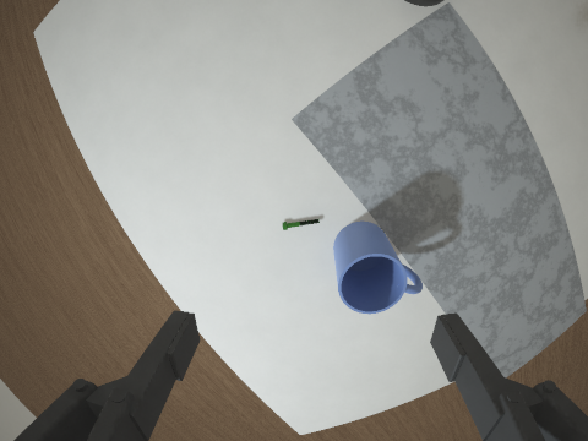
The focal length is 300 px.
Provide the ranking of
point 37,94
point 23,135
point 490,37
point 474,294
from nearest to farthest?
1. point 490,37
2. point 474,294
3. point 37,94
4. point 23,135

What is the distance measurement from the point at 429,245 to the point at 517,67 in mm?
274

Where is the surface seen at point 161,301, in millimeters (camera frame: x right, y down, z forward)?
(-656, 398, 1356)

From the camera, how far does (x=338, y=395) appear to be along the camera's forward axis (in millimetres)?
473

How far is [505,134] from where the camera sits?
0.31 metres

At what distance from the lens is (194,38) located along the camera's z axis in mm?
308

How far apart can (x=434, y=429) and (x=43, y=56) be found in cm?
254.4

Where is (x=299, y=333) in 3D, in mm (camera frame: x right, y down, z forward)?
(7, 169, 430)

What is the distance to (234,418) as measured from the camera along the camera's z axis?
1.63 m

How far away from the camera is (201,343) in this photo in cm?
142.2

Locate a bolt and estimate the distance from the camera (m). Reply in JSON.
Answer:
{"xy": [298, 223], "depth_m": 0.366}

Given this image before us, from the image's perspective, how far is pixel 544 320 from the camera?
0.40 meters

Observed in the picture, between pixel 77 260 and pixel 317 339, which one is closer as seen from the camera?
pixel 317 339

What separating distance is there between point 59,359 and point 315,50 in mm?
2612

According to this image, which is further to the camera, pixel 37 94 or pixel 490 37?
pixel 37 94

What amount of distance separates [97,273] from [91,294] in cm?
17.5

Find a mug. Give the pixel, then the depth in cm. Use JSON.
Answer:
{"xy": [370, 275], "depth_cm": 36.9}

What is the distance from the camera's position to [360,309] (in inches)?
11.87

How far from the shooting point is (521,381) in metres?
1.43
